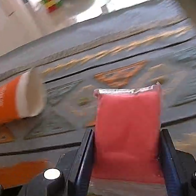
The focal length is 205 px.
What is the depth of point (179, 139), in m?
0.186
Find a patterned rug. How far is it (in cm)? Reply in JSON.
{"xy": [129, 67], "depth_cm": 28.4}
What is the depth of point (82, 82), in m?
0.292
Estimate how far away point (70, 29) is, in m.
0.449
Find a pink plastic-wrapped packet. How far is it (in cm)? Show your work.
Pixel: (127, 127)
Edge pixels: (124, 89), (127, 182)
Apparent size = √((127 − 124)² + (182 − 89)²) = 93 px
Actual size ≈ 5.3 cm
Depth = focal length × actual size / apparent size = 205 × 5.3 / 93 = 11.7 cm
